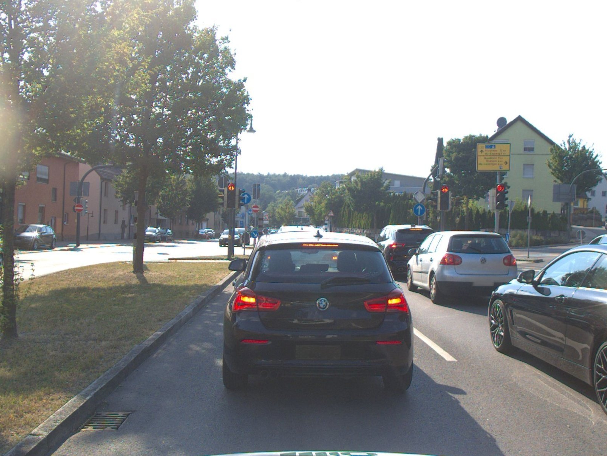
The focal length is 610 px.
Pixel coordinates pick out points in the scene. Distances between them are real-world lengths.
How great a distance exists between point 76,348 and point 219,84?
12171mm

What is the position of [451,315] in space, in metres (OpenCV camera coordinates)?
(2.61, 1.47, 10.88)

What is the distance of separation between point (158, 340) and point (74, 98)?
292cm

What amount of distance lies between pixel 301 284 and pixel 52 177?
163ft

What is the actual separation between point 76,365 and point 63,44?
304 cm

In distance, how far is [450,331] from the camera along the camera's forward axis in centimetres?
918

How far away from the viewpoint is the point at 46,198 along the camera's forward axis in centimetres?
4907

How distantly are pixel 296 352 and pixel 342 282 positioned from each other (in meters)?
0.70

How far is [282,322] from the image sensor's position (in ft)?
16.7

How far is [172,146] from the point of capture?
15.5 m

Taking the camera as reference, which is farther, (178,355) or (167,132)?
(167,132)

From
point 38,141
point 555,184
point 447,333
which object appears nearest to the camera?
point 38,141

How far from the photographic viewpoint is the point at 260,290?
16.8 feet

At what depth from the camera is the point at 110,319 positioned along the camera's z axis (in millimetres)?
8941

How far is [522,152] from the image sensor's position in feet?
229

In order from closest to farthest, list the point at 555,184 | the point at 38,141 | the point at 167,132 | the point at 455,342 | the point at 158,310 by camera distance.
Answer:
the point at 38,141, the point at 455,342, the point at 158,310, the point at 167,132, the point at 555,184

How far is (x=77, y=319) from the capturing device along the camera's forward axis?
9.06 meters

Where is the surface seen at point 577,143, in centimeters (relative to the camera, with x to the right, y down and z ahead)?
(2604, -767, 5846)

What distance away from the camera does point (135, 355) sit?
21.7ft

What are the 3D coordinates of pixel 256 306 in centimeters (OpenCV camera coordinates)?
(-41, 65, 528)

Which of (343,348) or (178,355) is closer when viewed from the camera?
(343,348)

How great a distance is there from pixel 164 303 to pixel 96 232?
52914 mm

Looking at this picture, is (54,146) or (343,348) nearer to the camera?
(343,348)
